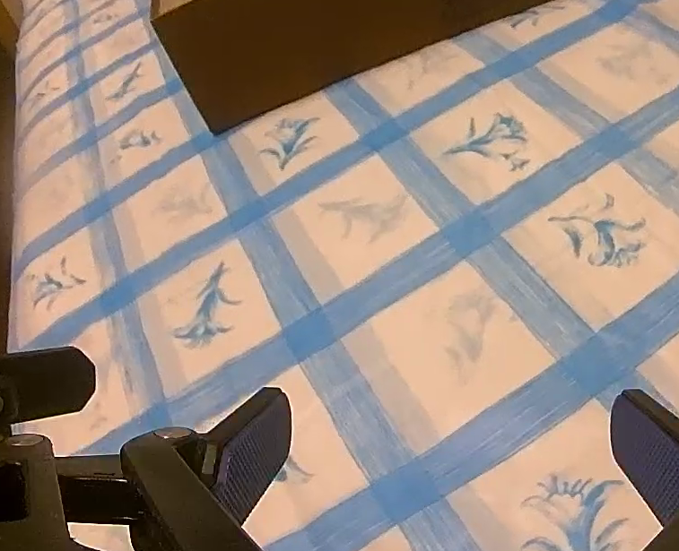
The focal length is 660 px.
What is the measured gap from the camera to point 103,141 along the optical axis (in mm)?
611

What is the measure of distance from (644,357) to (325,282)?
0.193 meters

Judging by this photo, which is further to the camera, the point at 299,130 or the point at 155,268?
the point at 299,130

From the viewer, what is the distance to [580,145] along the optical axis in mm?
405

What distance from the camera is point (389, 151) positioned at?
462 mm

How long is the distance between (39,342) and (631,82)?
0.472 metres

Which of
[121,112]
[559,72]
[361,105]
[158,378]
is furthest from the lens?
[121,112]

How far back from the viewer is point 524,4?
515mm

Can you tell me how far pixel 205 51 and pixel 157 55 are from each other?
22.7 centimetres

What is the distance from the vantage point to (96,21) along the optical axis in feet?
2.714

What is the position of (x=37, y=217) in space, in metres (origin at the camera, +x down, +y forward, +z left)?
(-0.050, 0.576, 0.283)

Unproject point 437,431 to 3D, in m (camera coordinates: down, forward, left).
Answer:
(0.078, 0.324, -0.047)

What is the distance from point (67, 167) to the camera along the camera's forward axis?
23.86 inches

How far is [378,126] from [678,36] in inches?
9.49

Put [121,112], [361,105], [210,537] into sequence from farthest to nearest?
[121,112], [361,105], [210,537]

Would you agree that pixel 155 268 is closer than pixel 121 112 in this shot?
Yes

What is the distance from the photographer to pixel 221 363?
0.400 metres

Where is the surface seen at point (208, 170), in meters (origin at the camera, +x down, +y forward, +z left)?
(-0.081, 0.522, 0.105)

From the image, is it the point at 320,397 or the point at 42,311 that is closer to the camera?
the point at 320,397

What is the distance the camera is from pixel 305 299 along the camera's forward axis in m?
0.407

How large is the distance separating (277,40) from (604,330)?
0.329 meters

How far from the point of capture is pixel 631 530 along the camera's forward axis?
0.257 m

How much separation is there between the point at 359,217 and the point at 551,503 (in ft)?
0.734
